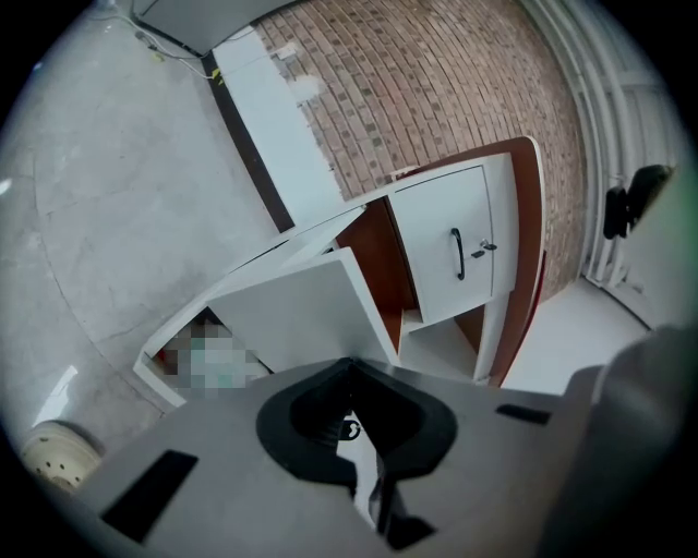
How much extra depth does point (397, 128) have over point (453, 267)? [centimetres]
29.0
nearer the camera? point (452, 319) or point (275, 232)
point (275, 232)
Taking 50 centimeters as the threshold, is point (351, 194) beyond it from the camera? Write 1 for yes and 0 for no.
1
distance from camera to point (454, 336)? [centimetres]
78.0
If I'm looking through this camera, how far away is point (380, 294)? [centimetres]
42.0
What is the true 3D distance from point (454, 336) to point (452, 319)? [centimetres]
12.1
